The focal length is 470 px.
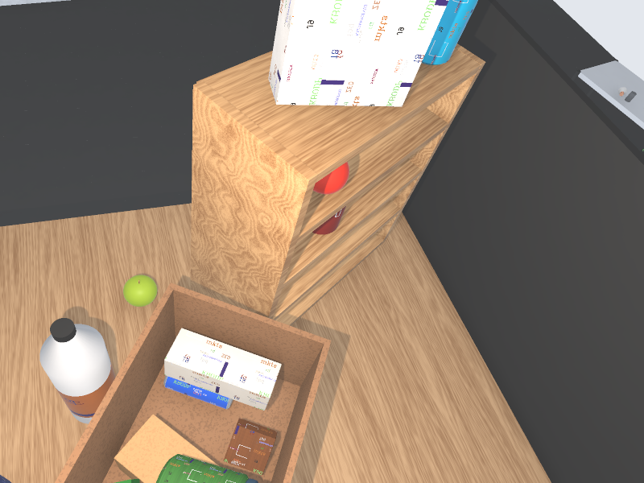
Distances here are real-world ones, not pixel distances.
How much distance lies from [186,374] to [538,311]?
2.301ft

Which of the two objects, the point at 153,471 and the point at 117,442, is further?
the point at 117,442

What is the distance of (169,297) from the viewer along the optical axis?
81.8 centimetres

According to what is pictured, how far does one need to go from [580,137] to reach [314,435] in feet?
2.436

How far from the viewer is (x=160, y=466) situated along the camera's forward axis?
30.54 inches

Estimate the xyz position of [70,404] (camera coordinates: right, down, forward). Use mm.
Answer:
(-418, 271, 789)

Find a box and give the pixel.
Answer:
(221, 369)

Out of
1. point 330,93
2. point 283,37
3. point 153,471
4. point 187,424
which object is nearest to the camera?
point 283,37

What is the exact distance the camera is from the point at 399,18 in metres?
0.592

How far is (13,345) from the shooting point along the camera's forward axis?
0.921 meters

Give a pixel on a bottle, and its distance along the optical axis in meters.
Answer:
(77, 366), 0.688 meters

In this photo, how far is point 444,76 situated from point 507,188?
12.21 inches

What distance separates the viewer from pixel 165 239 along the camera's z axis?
3.737 feet

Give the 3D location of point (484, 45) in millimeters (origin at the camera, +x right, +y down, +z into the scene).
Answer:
(336, -406, 984)

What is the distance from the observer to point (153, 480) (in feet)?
2.501

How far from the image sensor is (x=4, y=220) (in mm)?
2055

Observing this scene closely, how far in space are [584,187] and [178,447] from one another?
0.824 meters

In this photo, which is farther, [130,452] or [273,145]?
[130,452]

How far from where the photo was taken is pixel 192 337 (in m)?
0.888
